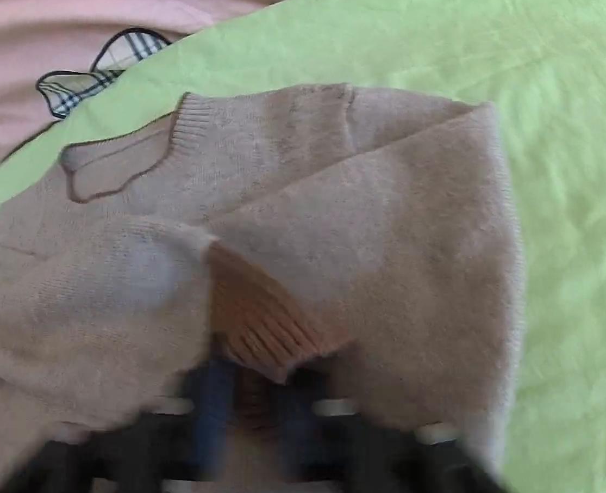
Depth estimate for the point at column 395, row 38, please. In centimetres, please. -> 19.2 cm from the camera.
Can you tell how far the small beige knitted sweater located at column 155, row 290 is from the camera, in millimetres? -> Estimated at 143 mm.
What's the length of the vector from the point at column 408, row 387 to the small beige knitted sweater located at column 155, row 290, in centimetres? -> Roughly 11.6 cm in a straight line.
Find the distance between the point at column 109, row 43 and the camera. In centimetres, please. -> Around 25.3 cm.
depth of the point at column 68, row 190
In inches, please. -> 9.0 in from the camera.
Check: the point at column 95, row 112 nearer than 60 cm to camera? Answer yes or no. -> Yes.
